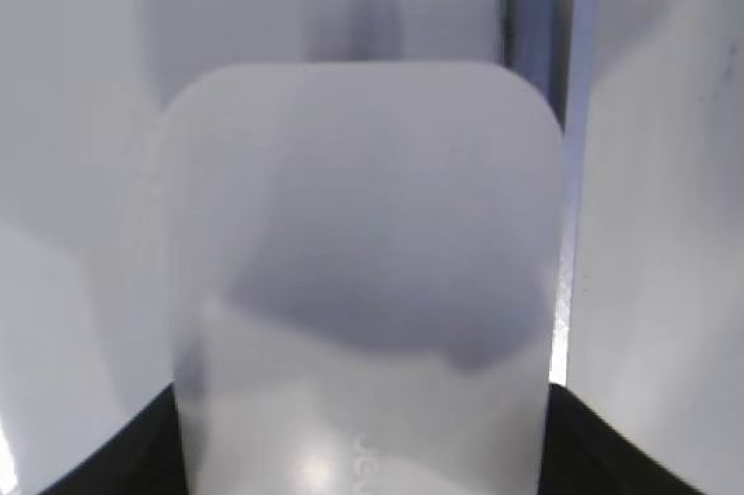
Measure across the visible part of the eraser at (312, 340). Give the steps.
Real size: about 5.8 cm
Edges: (174, 340), (548, 340)
Size in the image = 548 - 174 = 374 px
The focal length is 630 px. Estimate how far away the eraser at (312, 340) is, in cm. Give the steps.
Distance from the camera = focal length * real size / size in the image = 630 * 5.8 / 374 = 9.8 cm
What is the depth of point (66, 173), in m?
0.145
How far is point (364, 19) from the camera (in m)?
0.133
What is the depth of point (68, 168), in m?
0.144
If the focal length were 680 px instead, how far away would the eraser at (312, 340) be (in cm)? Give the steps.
Distance from the camera = focal length * real size / size in the image = 680 * 5.8 / 374 = 10.5 cm
